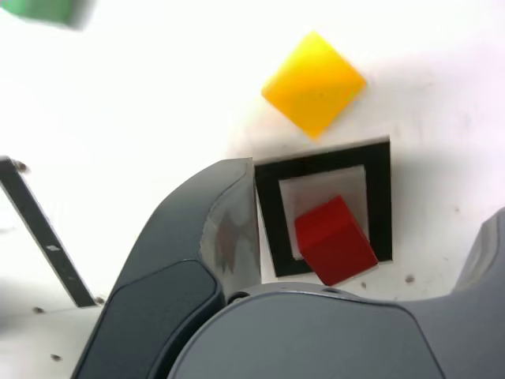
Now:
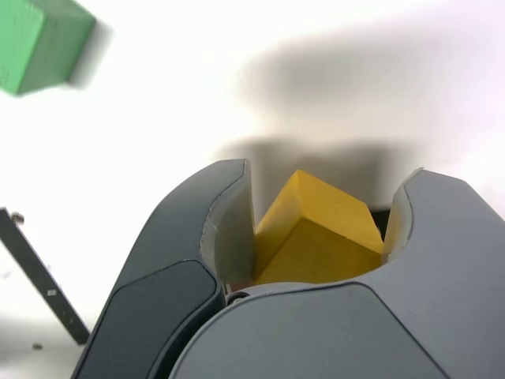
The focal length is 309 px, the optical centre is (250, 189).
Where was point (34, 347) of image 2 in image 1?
[34, 310]
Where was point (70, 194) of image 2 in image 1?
[70, 139]
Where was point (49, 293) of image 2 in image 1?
[50, 248]
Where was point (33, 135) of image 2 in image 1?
[37, 79]
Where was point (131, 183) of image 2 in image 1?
[126, 125]
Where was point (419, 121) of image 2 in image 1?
[388, 49]
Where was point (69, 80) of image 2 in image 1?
[67, 21]
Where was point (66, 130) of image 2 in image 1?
[67, 73]
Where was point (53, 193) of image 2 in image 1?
[54, 138]
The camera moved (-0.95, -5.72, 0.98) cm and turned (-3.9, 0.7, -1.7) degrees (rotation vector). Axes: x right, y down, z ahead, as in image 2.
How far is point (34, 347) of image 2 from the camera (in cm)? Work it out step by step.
Same point in image 1: (34, 310)
Lens distortion: small
Corrected for the turn = (34, 310) rotated by (3.9, -0.7, 1.7) degrees = (30, 281)
Shift in y = 281 - 347 = -66 px
Pixels from centre = 281 - 189 = 92 px
Depth = (focal length · move down - pixels from centre · move ahead) / shift = (309 · (-5.72) - 92 · 0.98) / (-66) = (-1767.48 - 90.16) / (-66) = -1857.64 / (-66) = 28.1 cm
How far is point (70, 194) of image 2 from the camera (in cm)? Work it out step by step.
Same point in image 1: (70, 139)
Lens distortion: small
Corrected for the turn = (70, 139) rotated by (3.9, -0.7, 1.7) degrees = (64, 111)
Shift in y = 111 - 194 = -83 px
Pixels from centre = 111 - 189 = -78 px
Depth = (focal length · move down - pixels from centre · move ahead) / shift = (309 · (-5.72) - (-78) · 0.98) / (-83) = (-1767.48 - (-76.44)) / (-83) = -1691.04 / (-83) = 20.4 cm
